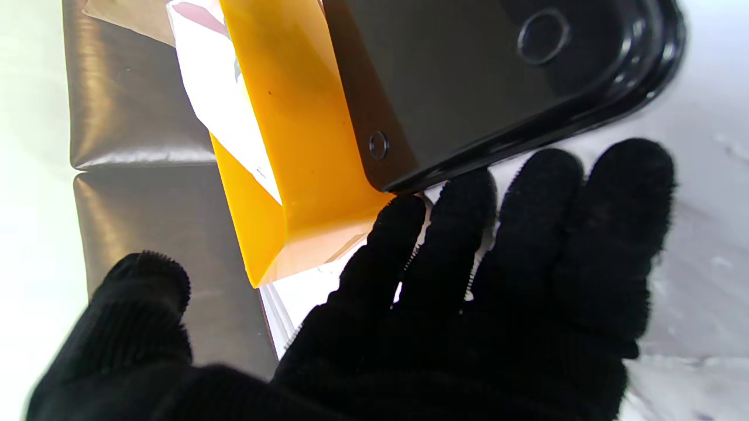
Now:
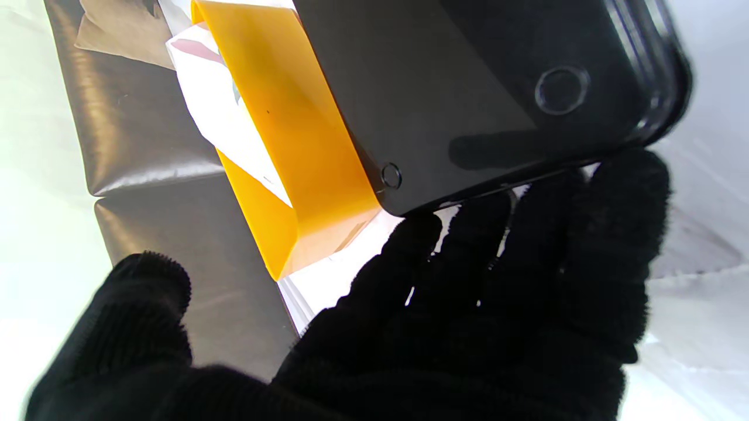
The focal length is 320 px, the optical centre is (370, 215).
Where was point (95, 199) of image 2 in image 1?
[76, 172]
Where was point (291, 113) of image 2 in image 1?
[296, 99]
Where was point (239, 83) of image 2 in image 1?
[241, 57]
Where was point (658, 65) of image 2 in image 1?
moved
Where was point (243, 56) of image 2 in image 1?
[250, 28]
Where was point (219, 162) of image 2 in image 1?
[212, 149]
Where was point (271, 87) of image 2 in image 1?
[276, 66]
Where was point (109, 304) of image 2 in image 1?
on the gripper
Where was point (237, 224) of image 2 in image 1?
[225, 218]
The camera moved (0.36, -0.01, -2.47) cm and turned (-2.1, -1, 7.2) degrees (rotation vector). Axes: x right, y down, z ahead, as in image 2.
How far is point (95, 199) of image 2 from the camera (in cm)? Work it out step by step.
In image 1: (76, 172)
Lens distortion: small
Corrected for the turn = (76, 172) rotated by (2.1, 1, -7.2) degrees = (81, 197)
Parallax in x = 81 - 95 = -14 px
Pixels from centre = 81 - 370 = -289 px
Depth = (focal length * move right - pixels from centre * move ahead) / parallax = (320 * 0.36 - (-289) * (-2.47)) / (-14) = (115.2 - 713.83) / (-14) = -598.63 / (-14) = 42.8 cm
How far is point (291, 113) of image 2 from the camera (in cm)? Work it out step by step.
In image 1: (296, 99)
Lens distortion: small
Corrected for the turn = (296, 99) rotated by (2.1, 1, -7.2) degrees = (286, 96)
Parallax in y = 96 - 113 = -17 px
Pixels from centre = 96 - 215 = -119 px
Depth = (focal length * move down - pixels from centre * move ahead) / parallax = (320 * (-0.01) - (-119) * (-2.47)) / (-17) = (-3.2 - 293.93) / (-17) = -297.13 / (-17) = 17.5 cm
